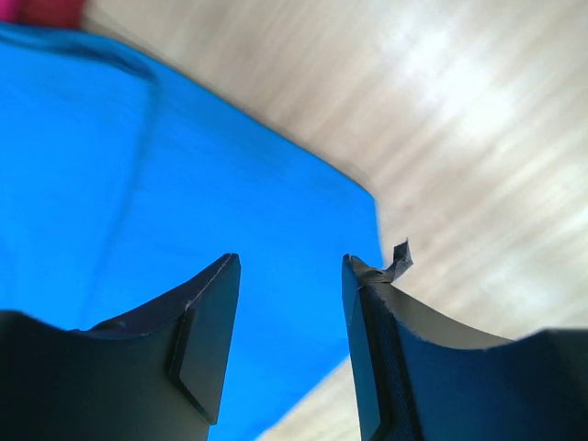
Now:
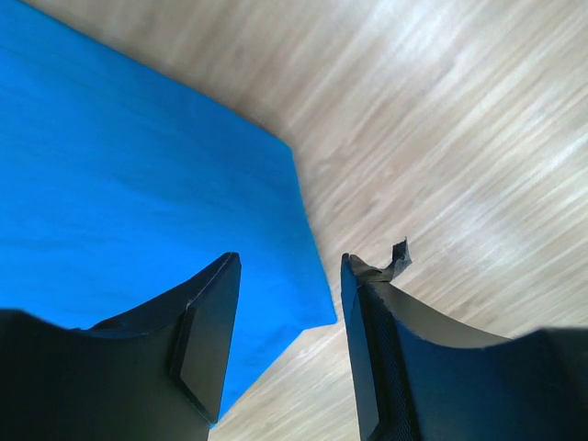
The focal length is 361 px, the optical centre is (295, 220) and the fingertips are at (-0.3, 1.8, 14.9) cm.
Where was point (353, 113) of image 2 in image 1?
[421, 177]
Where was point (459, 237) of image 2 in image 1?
[498, 278]
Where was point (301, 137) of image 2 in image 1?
[383, 192]
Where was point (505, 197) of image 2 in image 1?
[536, 247]
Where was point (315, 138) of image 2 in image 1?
[392, 193]
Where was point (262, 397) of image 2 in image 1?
[320, 405]
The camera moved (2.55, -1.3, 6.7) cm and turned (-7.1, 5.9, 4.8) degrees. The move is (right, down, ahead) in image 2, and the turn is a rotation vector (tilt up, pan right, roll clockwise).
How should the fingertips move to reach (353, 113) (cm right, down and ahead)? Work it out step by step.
Match in image 1: (421, 177)
Lens distortion: small
Without the rotation = (421, 177) rotated by (7.1, -5.9, -4.8) degrees = (377, 124)
Shift in x = 377 − 353 = 24 px
Pixels from centre = 377 − 295 = 82 px
Depth = (focal length × move right − pixels from centre × move ahead) ÷ shift = (361 × 2.55 − 82 × 6.7) ÷ 24 = (920.55 − 549.4) ÷ 24 = 371.15 ÷ 24 = 15.5 cm
Right of the camera = (x − centre x) × depth ÷ focal length = (353 − 295) × 15.5 ÷ 361 = 2.5 cm
Down from the camera = (y − centre y) × depth ÷ focal length = (113 − 220) × 15.5 ÷ 361 = -4.6 cm
Offset = (right, down, depth) − fingertips = (2.5, -4.6, 15.5) − (-0.3, 1.8, 14.9) = (2.8, -6.4, 0.6) cm
Would the fingertips close on that exact spot? no
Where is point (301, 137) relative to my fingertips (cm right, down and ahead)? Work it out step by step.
Match in image 1: (383, 192)
Lens distortion: small
Without the rotation = (383, 192) rotated by (7.1, -5.9, -4.8) degrees = (341, 142)
Shift in x = 341 − 301 = 40 px
Pixels from centre = 341 − 295 = 46 px
Depth = (focal length × move right − pixels from centre × move ahead) ÷ shift = (361 × 2.55 − 46 × 6.7) ÷ 40 = (920.55 − 308.2) ÷ 40 = 612.35 ÷ 40 = 15.3 cm
Right of the camera = (x − centre x) × depth ÷ focal length = (301 − 295) × 15.3 ÷ 361 = 0.3 cm
Down from the camera = (y − centre y) × depth ÷ focal length = (137 − 220) × 15.3 ÷ 361 = -3.5 cm
Offset = (right, down, depth) − fingertips = (0.3, -3.5, 15.3) − (-0.3, 1.8, 14.9) = (0.6, -5.3, 0.4) cm
Would the fingertips close on that exact spot? no
